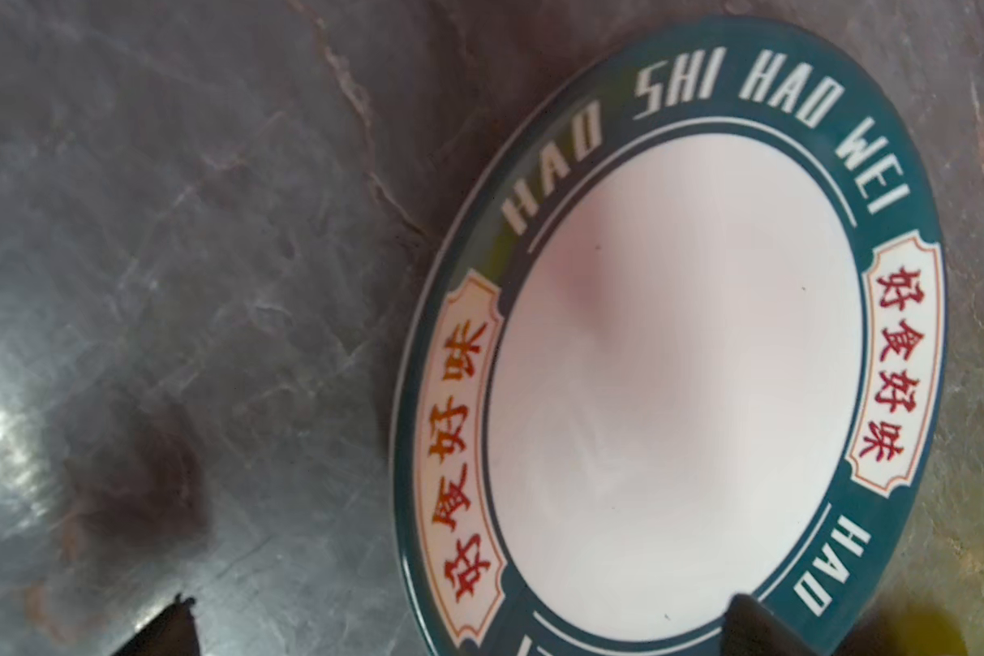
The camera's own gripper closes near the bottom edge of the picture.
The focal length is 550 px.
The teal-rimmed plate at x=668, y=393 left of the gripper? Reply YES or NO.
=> NO
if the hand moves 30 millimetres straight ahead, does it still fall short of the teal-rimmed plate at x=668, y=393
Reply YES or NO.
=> YES
